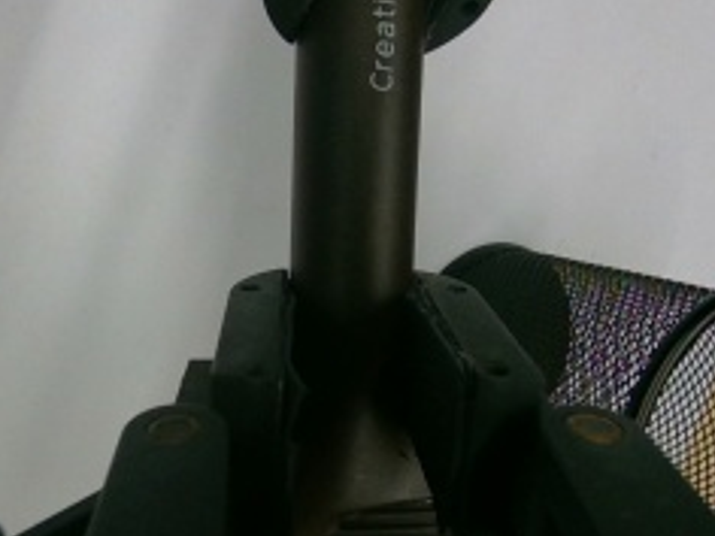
The distance between the lens and the spot at (389, 49) is 77 mm.
From where the picture was taken, the spot at (455, 113) is about 243 mm away.
Of the spot at (528, 165) and the spot at (128, 295), the lower depth value goes to the spot at (128, 295).
Measured from the camera, the spot at (56, 274) is 179 mm away.
Between the spot at (31, 152) and the spot at (177, 364), the object deeper in the scene is the spot at (177, 364).
Measured in 3D, the distance from the spot at (31, 152) to the spot at (528, 165) is 181 mm.
